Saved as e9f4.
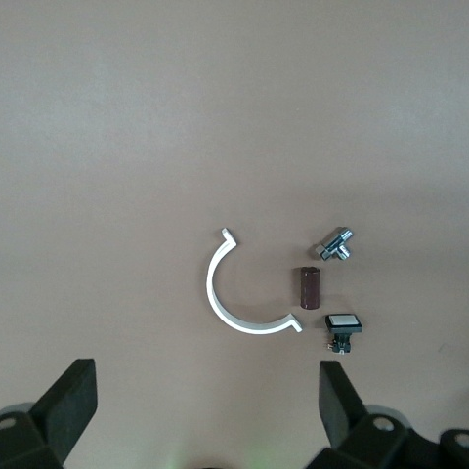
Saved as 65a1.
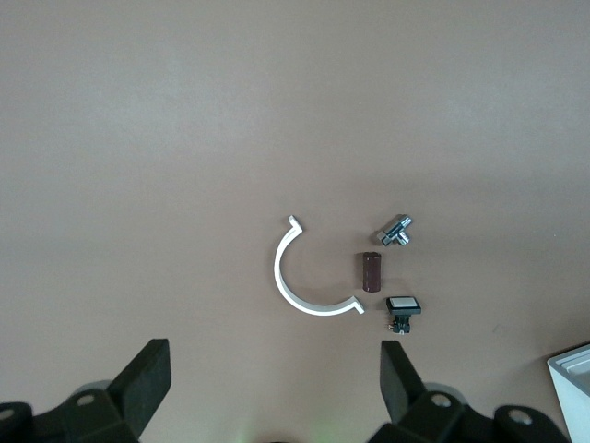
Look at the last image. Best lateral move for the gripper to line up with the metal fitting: right.
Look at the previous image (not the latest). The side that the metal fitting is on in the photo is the right.
